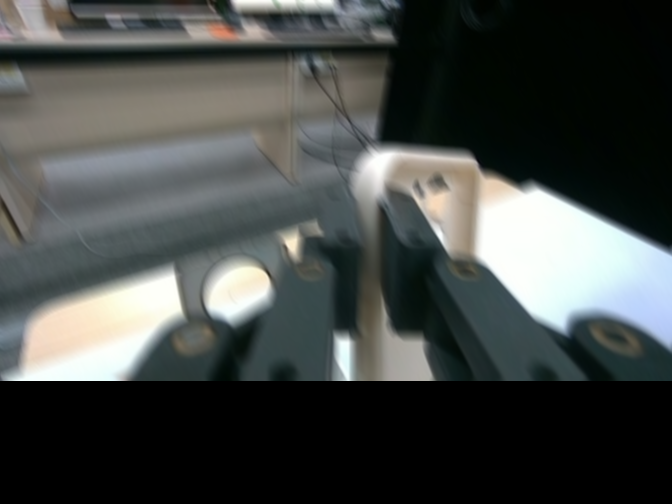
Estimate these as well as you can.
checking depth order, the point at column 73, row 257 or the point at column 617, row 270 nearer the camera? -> the point at column 617, row 270
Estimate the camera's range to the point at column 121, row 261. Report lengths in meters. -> 1.31m
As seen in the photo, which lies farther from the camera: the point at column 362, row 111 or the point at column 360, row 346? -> the point at column 362, row 111
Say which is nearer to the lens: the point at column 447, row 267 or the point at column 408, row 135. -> the point at column 447, row 267
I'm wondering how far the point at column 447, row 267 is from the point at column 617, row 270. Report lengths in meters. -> 0.56m
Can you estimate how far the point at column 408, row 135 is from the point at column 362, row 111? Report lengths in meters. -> 0.39m
